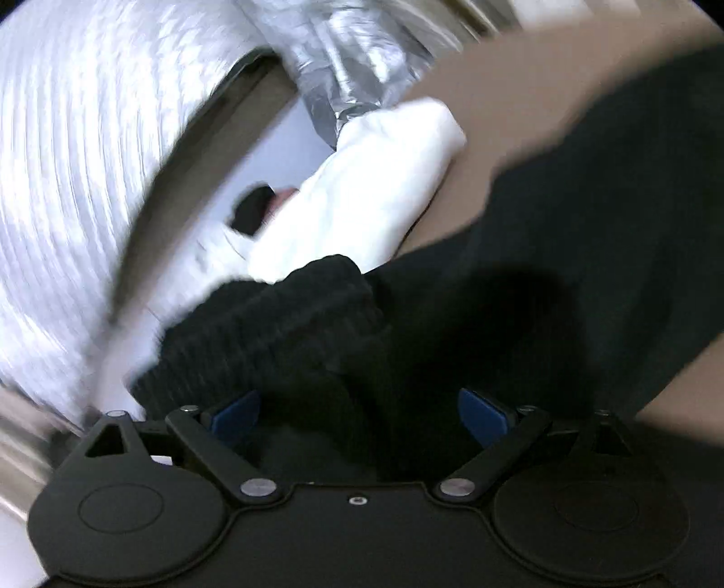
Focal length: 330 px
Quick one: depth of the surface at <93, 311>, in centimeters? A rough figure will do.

roughly 70 centimeters

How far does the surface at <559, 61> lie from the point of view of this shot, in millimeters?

roughly 246 millimeters

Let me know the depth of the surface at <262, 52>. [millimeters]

roughly 610 millimeters

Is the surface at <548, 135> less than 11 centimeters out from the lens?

no

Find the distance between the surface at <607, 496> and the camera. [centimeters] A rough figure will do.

roughly 5 centimeters

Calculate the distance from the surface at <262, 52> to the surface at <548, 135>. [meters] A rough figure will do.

roughly 0.73 meters

